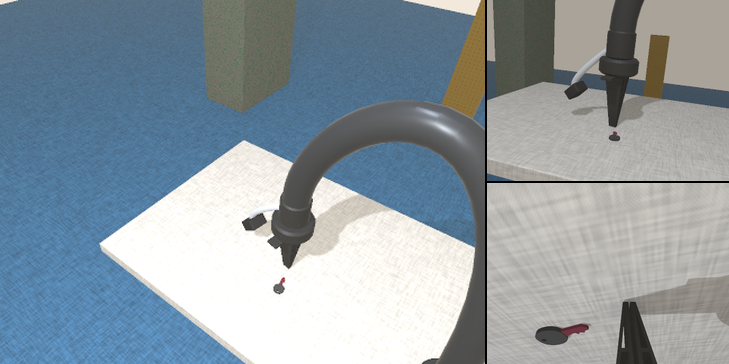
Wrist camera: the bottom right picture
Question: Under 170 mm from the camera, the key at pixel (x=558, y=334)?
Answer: Yes.

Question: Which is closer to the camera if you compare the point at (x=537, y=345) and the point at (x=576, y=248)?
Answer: That would be the point at (x=576, y=248).

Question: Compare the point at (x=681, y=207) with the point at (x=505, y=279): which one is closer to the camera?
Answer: the point at (x=681, y=207)

